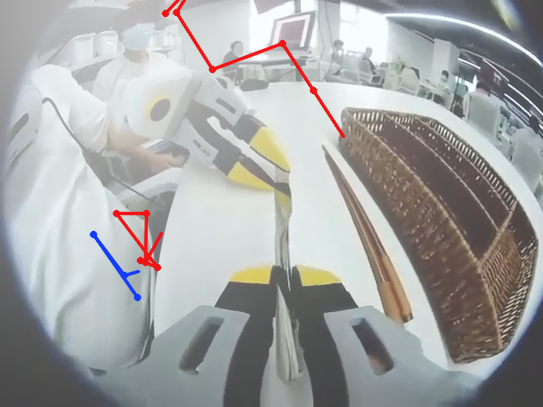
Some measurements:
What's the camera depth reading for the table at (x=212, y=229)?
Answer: About 15.2 centimeters
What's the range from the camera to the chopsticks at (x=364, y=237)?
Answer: About 14.2 centimeters
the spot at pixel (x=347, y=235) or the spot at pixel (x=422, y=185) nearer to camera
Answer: The spot at pixel (x=422, y=185)
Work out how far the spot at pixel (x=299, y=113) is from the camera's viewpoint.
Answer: About 36.0 centimeters
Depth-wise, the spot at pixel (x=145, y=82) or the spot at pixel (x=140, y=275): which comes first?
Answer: The spot at pixel (x=145, y=82)
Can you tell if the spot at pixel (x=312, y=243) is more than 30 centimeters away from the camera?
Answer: No
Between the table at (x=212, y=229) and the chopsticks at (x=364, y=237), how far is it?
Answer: About 13.6 centimeters
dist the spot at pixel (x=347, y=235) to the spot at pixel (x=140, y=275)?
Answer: About 26.2 centimeters
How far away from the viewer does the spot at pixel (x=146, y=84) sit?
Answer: About 8.9 centimeters
